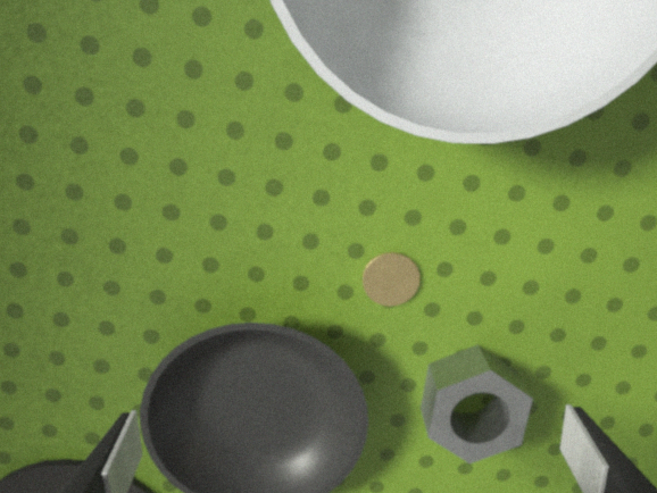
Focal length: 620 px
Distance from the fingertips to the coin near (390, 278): 100 mm.
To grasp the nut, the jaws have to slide right.
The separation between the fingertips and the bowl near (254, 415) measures 120 mm.
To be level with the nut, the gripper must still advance 90 mm.
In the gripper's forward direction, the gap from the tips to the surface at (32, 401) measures 97 mm.
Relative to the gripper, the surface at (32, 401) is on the left.
